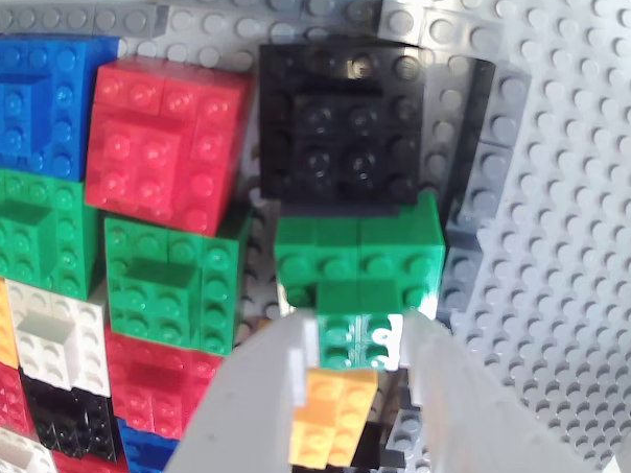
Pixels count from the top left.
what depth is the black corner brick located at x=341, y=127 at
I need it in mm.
I'd say 102 mm.
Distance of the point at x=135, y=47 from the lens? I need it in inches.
Approximately 4.6 in.
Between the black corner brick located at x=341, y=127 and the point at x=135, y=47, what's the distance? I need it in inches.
Just about 2.1 in.
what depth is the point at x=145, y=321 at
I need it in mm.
That's 117 mm.
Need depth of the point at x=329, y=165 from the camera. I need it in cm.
Depth: 10.5 cm.
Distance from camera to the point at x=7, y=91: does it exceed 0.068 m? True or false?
True.
